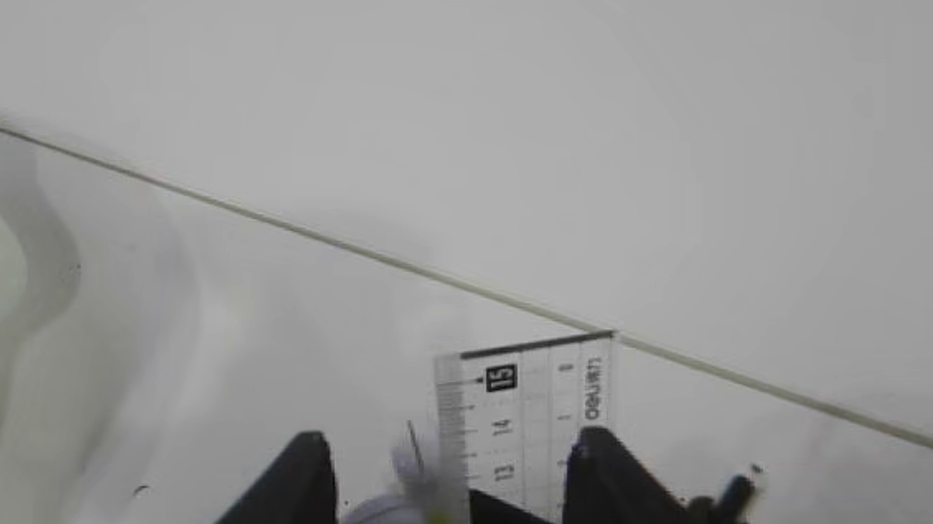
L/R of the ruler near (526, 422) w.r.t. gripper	Right.
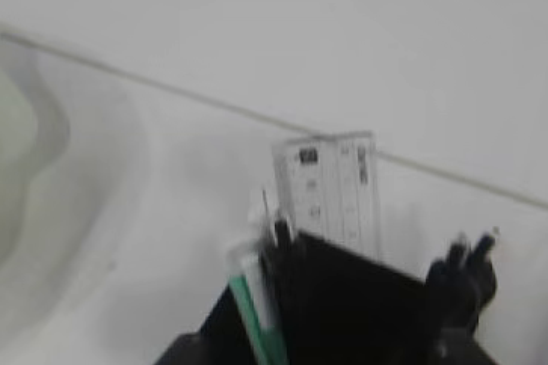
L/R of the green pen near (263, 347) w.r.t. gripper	Left.
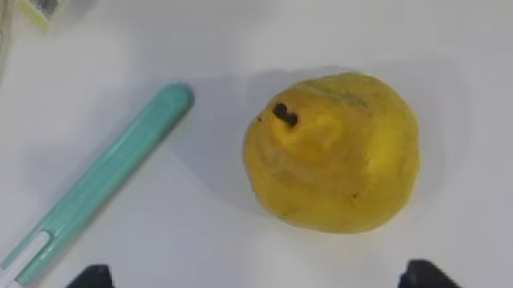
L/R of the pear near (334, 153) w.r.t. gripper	Right.
